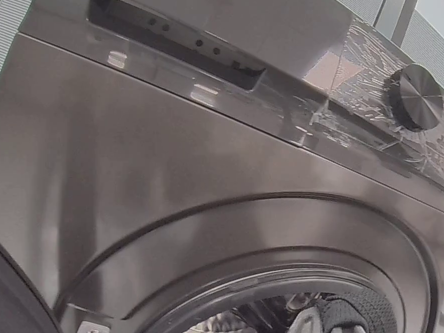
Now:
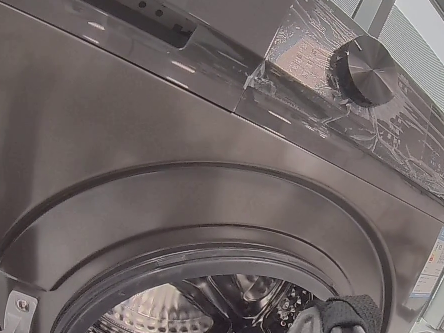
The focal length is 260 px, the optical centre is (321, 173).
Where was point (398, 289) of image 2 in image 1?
[441, 298]
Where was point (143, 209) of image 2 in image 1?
[218, 239]
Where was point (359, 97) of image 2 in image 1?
[410, 124]
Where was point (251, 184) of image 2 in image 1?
[315, 209]
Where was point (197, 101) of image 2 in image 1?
[267, 138]
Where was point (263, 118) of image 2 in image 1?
[325, 150]
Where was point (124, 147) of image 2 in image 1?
[201, 185]
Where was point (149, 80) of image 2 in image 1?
[222, 121]
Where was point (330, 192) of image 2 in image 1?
[384, 211]
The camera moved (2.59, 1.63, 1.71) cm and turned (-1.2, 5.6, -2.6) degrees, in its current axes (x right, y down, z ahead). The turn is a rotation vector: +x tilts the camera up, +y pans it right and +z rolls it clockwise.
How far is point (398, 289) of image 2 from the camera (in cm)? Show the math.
In image 1: (441, 298)
Lens distortion: too large to triangulate
Depth by eye ~ 31.7 cm
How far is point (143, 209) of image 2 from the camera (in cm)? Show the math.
In image 1: (218, 239)
Lens distortion: too large to triangulate
Depth by eye ~ 15.3 cm
